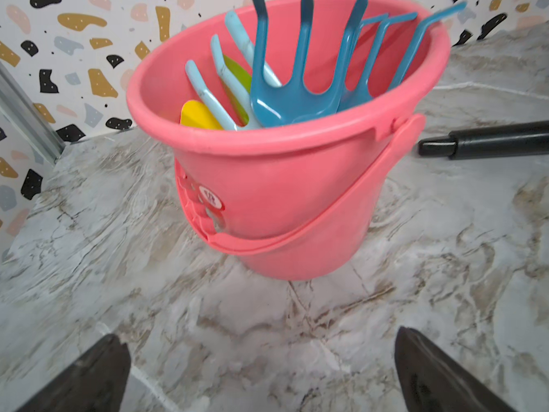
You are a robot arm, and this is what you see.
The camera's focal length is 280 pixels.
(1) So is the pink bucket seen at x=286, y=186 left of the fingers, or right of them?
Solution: right
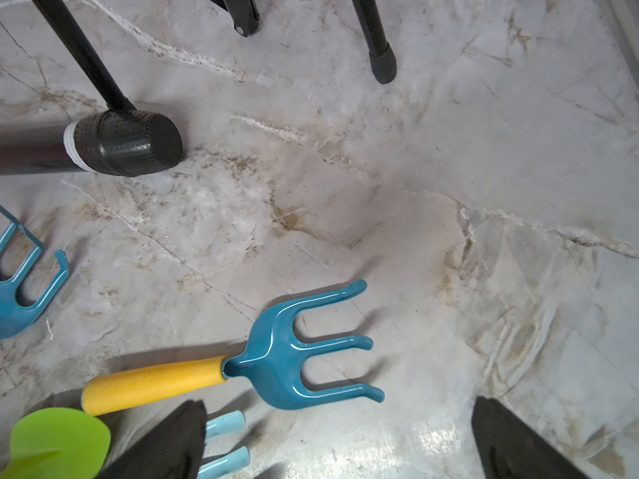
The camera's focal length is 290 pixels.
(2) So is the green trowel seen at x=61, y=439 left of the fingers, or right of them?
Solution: left
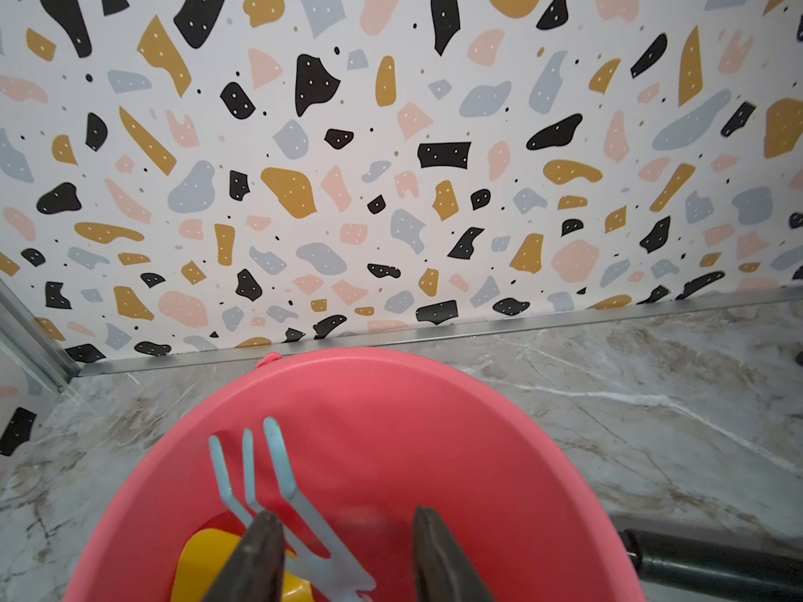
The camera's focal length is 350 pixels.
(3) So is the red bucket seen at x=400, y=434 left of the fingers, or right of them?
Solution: right
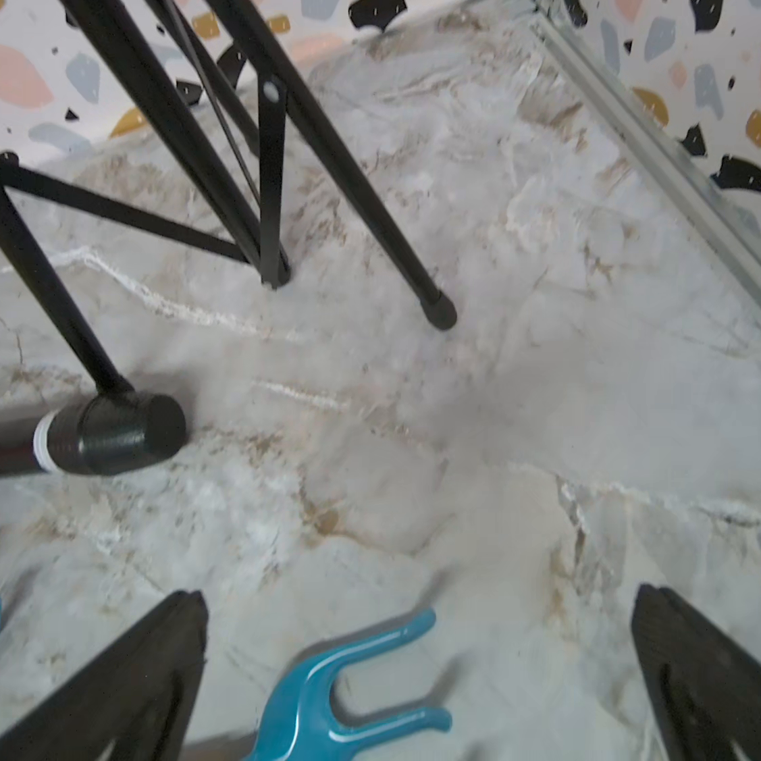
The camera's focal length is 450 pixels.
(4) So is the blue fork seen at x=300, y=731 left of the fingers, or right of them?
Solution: left
